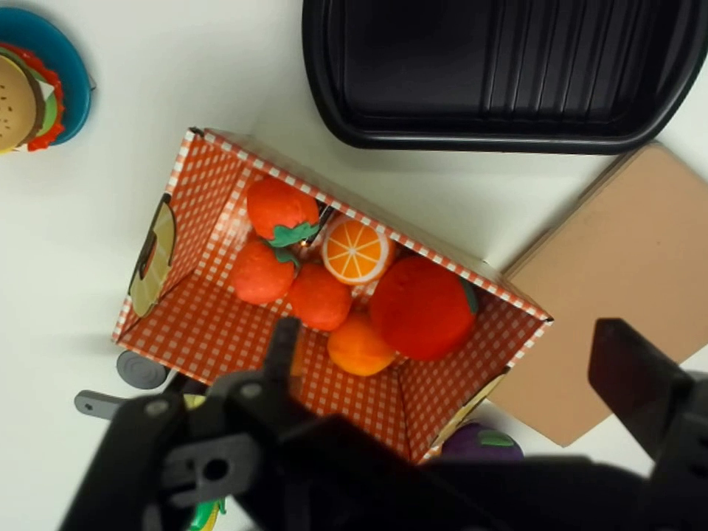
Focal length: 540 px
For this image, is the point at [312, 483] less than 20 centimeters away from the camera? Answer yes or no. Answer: yes
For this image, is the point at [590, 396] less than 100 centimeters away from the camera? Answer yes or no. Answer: yes
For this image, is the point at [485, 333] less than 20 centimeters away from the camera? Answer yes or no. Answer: no
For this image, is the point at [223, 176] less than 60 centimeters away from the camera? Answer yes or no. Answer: yes
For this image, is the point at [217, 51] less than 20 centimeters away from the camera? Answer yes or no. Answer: no
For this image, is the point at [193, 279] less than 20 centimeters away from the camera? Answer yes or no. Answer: no
